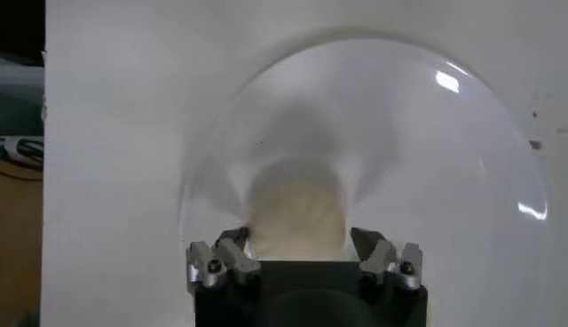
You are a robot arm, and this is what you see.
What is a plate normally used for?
Holding or serving food

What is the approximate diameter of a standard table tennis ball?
A standard table tennis ball is approximately 40 millimetres in diameter.

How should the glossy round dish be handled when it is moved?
It should be held firmly by the rim and kept level.

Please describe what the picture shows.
A dark gripper with two metallic fingers is positioned around a pale, rounded object on a shiny white plate, which rests on a light-coloured surface.

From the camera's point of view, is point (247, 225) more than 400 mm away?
no

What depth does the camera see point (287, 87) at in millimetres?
242

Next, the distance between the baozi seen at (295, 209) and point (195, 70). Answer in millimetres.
148

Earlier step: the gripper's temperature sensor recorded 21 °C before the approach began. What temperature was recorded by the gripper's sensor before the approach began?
21 °C

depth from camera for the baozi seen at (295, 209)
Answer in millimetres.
260

